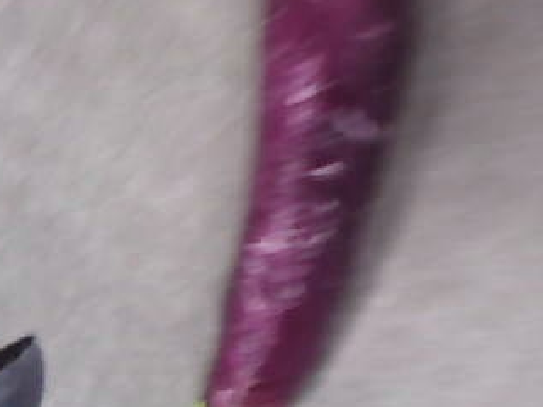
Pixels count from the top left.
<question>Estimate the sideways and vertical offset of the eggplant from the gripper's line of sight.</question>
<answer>left 0.1 centimetres and up 0.7 centimetres</answer>
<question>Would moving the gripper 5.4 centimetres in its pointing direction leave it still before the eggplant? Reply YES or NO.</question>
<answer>YES</answer>
